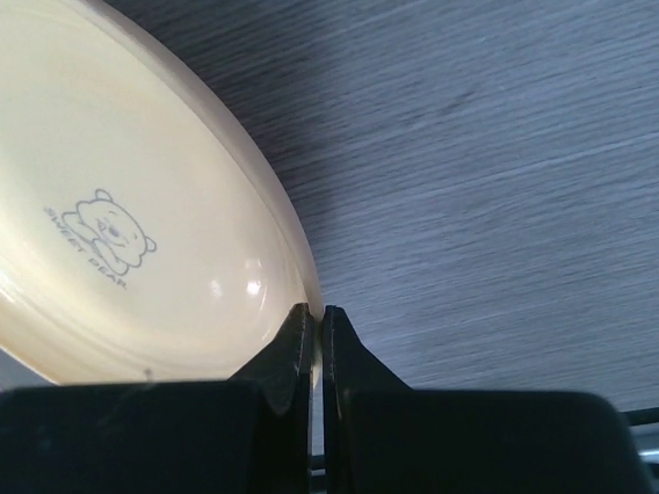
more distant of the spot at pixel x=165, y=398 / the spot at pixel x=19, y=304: the spot at pixel x=19, y=304
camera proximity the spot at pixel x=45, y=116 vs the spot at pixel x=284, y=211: the spot at pixel x=284, y=211
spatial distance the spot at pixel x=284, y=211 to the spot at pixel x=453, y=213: 9.3 cm
